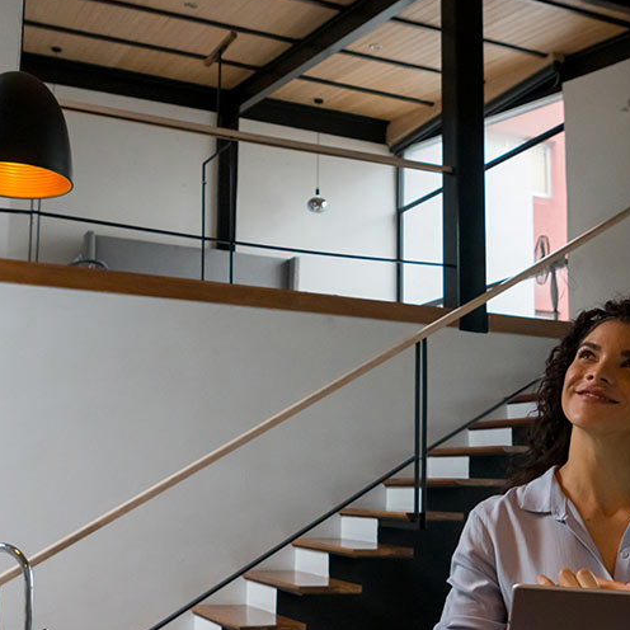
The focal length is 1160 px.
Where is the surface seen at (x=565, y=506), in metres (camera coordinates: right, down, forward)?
(0.39, 0.30, 1.82)

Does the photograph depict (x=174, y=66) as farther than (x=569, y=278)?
Yes

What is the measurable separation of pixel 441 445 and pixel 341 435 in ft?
2.17

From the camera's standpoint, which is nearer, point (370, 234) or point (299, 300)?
point (299, 300)

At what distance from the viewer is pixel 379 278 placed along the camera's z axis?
1057 cm

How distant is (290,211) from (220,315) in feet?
14.9

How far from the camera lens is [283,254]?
10.0m

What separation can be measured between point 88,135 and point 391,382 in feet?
14.9

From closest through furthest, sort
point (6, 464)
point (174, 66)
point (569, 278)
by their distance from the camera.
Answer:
point (6, 464)
point (569, 278)
point (174, 66)

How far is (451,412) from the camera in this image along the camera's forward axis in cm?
648

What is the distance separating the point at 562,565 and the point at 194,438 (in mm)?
4105

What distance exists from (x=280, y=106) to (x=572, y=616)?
362 inches

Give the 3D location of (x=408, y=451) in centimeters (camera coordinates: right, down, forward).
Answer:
(51, 73, 629)

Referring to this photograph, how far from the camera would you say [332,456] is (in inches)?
239

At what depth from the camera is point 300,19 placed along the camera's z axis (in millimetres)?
8278

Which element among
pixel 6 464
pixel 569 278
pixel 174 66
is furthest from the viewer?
pixel 174 66

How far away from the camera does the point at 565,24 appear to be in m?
7.91

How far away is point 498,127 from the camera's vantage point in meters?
10.1

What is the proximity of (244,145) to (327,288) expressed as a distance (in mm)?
1480

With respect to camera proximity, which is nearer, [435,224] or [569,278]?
[569,278]

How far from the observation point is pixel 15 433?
17.7ft

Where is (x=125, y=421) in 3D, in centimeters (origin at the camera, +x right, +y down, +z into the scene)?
(-90, 50, 563)

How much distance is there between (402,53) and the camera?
889 cm
